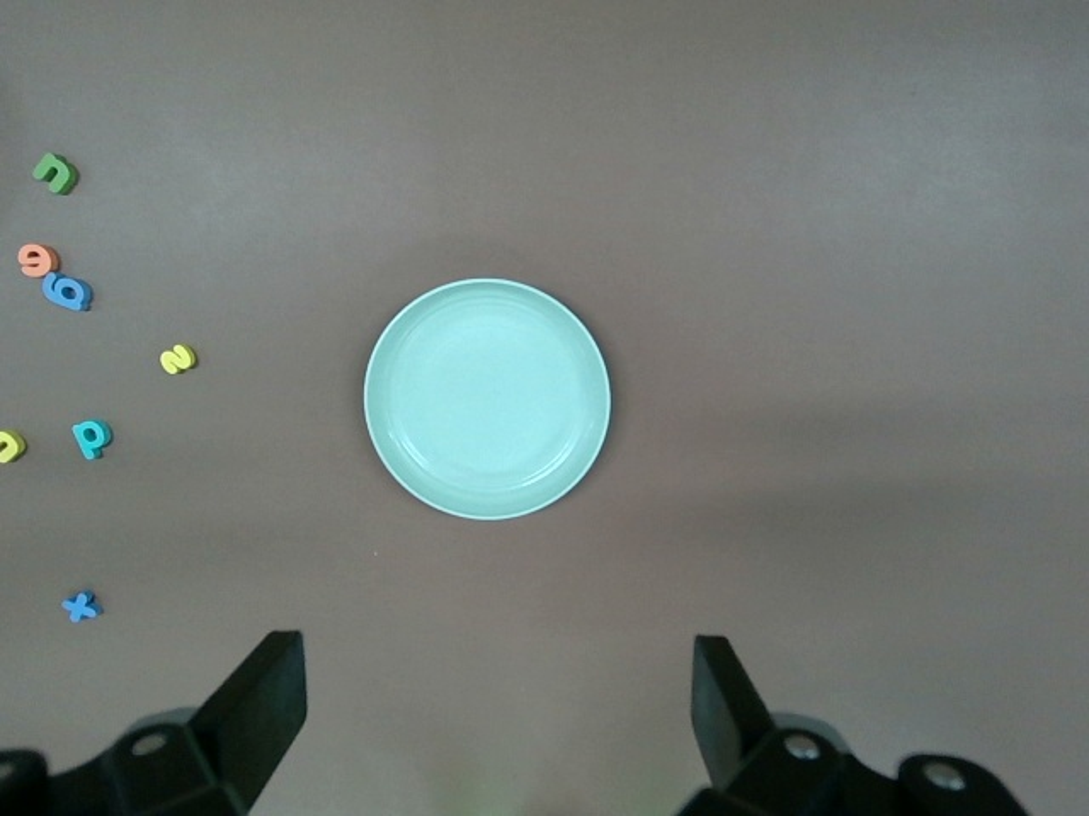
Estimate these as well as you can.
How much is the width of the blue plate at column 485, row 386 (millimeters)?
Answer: 199 millimeters
